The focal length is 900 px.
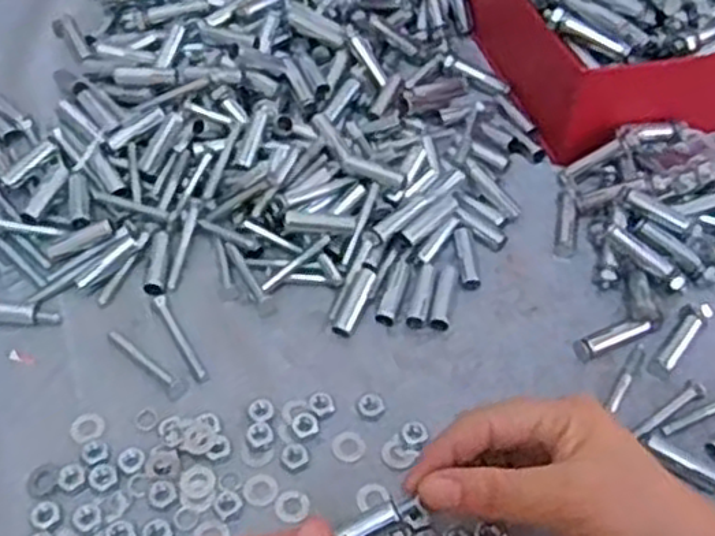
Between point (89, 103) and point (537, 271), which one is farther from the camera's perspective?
point (89, 103)

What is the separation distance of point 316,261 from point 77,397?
0.473 ft

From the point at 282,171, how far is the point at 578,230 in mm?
180

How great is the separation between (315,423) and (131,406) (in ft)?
0.304

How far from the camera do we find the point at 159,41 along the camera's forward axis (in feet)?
1.985

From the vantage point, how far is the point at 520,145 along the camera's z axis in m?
0.571

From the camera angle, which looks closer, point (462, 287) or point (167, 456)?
point (167, 456)

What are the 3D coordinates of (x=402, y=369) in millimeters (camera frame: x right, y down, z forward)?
(24, 53, 474)

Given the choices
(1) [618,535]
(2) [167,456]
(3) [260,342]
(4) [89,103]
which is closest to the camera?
(1) [618,535]

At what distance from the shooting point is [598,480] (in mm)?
349

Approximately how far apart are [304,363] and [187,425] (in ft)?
0.222

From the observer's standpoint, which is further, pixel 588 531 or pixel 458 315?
pixel 458 315

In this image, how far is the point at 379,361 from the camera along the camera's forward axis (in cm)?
47.6

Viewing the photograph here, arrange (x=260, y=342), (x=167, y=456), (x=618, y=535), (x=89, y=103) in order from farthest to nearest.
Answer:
(x=89, y=103)
(x=260, y=342)
(x=167, y=456)
(x=618, y=535)

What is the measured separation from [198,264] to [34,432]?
0.126m

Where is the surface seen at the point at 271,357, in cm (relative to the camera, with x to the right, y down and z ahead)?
(-4.5, 4.7, 48.1)

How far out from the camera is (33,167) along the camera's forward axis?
0.553 metres

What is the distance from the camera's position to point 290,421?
454 mm

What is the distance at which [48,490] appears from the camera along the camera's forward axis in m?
0.431

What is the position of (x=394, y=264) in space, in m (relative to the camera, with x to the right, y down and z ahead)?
(0.021, -0.002, 0.510)

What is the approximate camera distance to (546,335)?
0.492m

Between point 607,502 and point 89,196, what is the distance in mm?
345

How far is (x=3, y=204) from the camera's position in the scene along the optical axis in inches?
21.18
